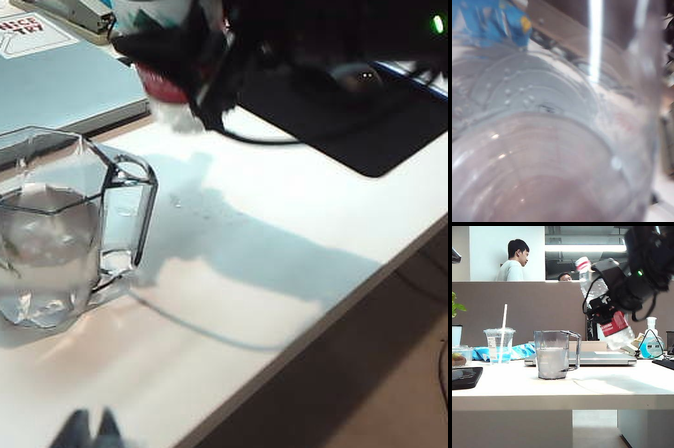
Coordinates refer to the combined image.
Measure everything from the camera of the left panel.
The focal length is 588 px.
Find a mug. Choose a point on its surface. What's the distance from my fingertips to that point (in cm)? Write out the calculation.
Where the fingertips would meet: at (92, 434), depth: about 9.5 cm
Mug: at (51, 225), depth: about 30.1 cm
Ahead = object depth - fingertip depth = 30.1 - 9.5 = 20.6 cm
Right of the fingertips: about -4.1 cm
Down from the fingertips: about -2.4 cm
Total distance = sqrt(ahead^2 + right^2 + down^2) = sqrt(20.6^2 + (-4.1)^2 + (-2.4)^2) = 21.1 cm
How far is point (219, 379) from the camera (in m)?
0.346
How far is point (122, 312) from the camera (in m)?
0.378
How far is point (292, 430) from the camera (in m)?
1.124
